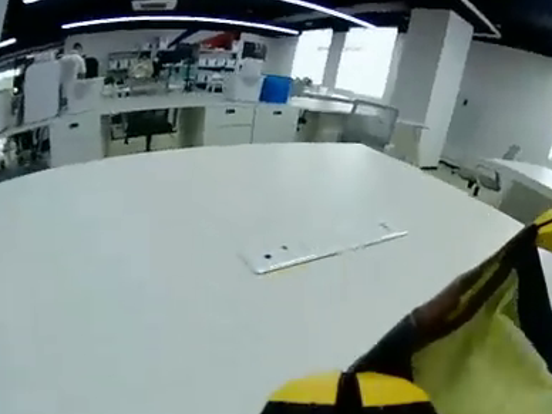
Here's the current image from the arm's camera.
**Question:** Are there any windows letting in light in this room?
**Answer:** Yes, bright windows can be seen at the back of the room.

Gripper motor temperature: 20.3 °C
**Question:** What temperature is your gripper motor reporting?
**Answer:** The gripper motor is reporting 20.3 °C.

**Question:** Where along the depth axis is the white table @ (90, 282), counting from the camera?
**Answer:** 31.0 cm

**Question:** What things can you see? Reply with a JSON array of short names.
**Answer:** ["white tabletop", "flat white object", "yellow and black gripper", "desks", "chairs", "blue box-like object", "white pillar", "windows", "ceiling lights"]

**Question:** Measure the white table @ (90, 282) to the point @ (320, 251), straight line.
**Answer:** 31.6 cm

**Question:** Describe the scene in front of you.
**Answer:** You are looking across a large white tabletop with a flat, pale object lying on it, and parts of a yellow and black gripper show at the bottom and right. Behind the table is an office-like room with white desks, chairs, cluttered shelves and a blue box-like object. Bright windows and a white pillar stand toward the back, under a dark ceiling with strip lights.

